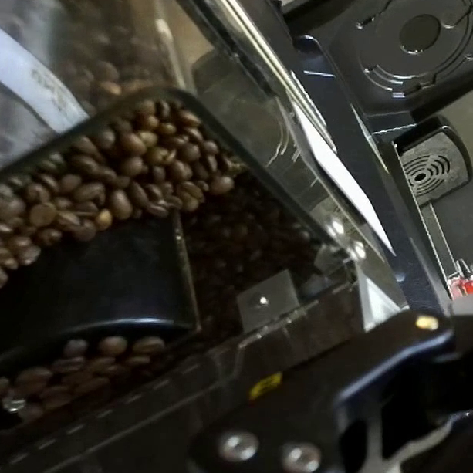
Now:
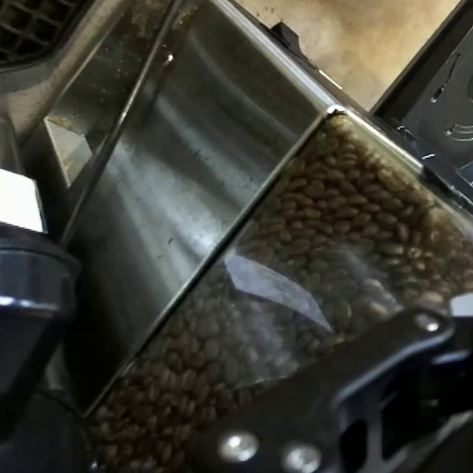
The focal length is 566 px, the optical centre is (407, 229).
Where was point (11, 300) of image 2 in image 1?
out of view
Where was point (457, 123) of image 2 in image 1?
[379, 64]
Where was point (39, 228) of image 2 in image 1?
out of view
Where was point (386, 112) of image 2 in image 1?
[301, 16]
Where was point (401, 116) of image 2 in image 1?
[315, 25]
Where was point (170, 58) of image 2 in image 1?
out of view
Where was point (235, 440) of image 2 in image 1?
on the gripper
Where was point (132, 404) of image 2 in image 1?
out of view
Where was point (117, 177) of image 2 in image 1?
out of view
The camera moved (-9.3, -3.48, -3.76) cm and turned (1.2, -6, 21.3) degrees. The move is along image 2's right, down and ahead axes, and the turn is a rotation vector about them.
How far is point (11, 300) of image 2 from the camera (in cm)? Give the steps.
Same point in image 1: out of view, so can't triangulate
Depth by eye: about 15.2 cm
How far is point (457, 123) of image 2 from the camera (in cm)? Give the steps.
Same point in image 1: (379, 64)
Lens distortion: small
With the camera's turn undone = (379, 64) rotated by (-1.2, 6, -21.3) degrees = (382, 88)
Parallax in x = 382 - 457 = -75 px
Pixels from centre = 382 - 407 = -25 px
Depth = (focal length * move right - pixels from centre * move ahead) / parallax = (566 * (-9.3) - (-25) * (-3.76)) / (-75) = (-5263.8 - 94) / (-75) = -5357.8 / (-75) = 71.4 cm
